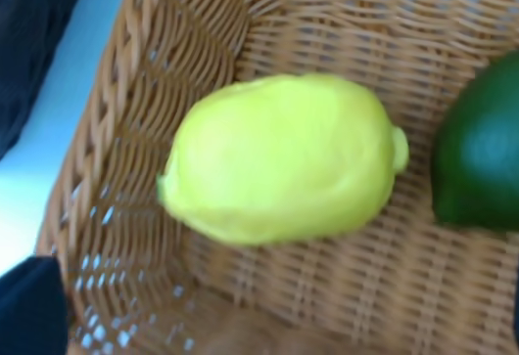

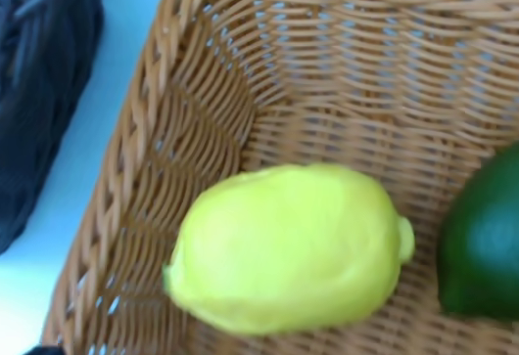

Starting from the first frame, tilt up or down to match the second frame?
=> up
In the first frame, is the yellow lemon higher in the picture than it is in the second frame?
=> yes
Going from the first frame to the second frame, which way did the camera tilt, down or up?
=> up
